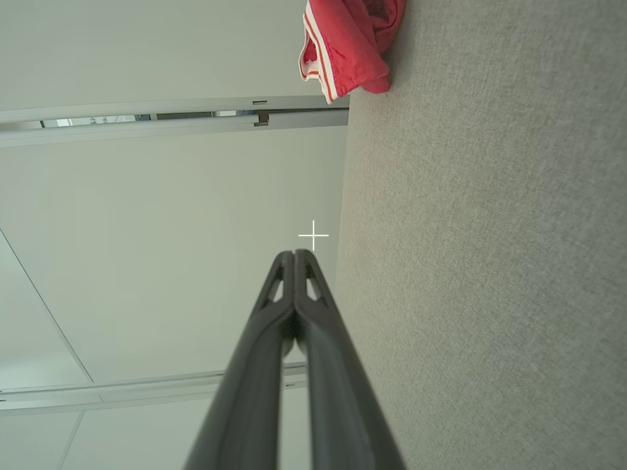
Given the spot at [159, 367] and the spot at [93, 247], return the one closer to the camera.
the spot at [93, 247]
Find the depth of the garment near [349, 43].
about 236 millimeters
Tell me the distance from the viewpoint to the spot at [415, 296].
about 282 millimeters
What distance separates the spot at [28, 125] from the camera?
about 606 millimeters
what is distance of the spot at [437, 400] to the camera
about 265 millimeters
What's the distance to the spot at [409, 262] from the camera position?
about 288 millimeters
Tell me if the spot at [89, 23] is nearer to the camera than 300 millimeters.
no
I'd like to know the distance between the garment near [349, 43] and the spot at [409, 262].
about 180 millimeters
